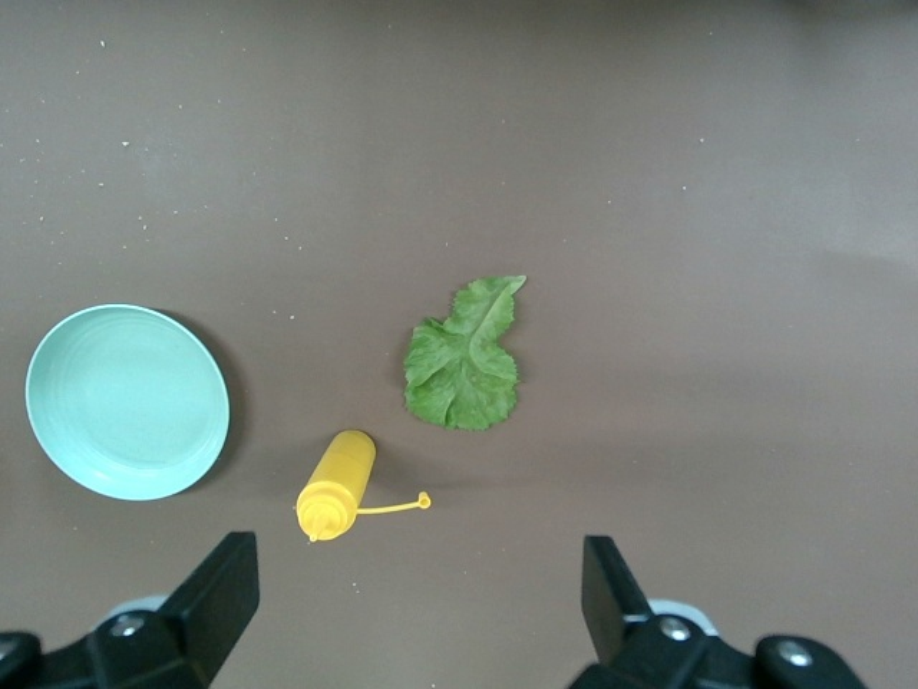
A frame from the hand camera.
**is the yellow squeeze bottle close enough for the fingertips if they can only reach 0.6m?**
Yes.

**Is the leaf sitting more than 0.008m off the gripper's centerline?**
Yes.

